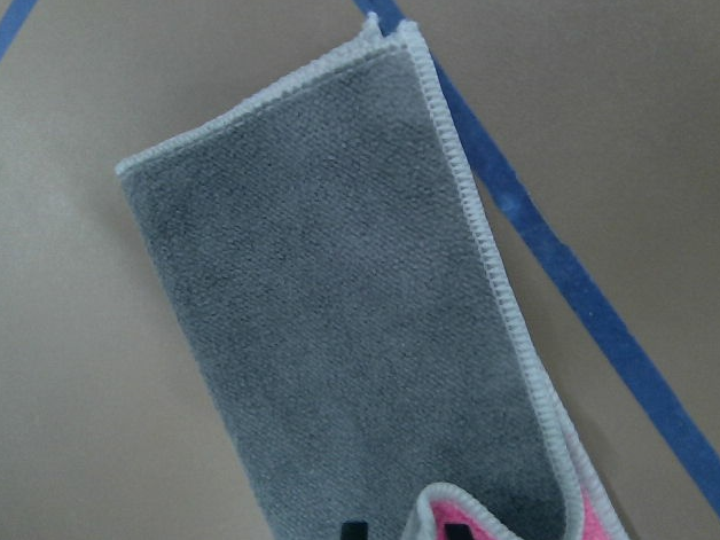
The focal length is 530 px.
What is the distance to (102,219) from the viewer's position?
0.757 ft

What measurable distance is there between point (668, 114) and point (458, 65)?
61mm

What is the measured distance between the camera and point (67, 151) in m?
0.230

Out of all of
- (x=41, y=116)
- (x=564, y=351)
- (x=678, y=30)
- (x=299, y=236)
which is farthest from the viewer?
(x=41, y=116)

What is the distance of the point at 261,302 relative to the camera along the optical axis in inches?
7.89

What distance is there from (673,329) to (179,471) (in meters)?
0.211

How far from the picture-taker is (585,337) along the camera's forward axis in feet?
0.545

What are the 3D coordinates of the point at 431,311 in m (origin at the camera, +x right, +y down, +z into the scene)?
(0.024, 0.014, 0.177)

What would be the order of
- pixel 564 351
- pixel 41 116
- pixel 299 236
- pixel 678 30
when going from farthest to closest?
1. pixel 41 116
2. pixel 299 236
3. pixel 564 351
4. pixel 678 30

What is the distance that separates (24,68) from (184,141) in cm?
9.5

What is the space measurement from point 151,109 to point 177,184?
34mm

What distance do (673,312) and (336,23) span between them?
13.8 cm

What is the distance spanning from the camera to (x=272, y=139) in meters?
0.187

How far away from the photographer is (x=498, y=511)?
0.182m

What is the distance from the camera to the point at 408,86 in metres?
0.165

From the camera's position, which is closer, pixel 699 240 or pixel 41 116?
pixel 699 240

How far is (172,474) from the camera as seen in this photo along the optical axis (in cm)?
24.7

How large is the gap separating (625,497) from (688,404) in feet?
0.124

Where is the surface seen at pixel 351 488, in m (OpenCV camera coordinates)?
(-0.003, 0.083, 0.200)

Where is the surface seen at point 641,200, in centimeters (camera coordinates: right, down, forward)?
(8.1, -2.0, 15.2)

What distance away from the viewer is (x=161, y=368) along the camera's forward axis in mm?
236

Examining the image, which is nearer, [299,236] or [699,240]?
[699,240]

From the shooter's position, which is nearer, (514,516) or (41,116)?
(514,516)
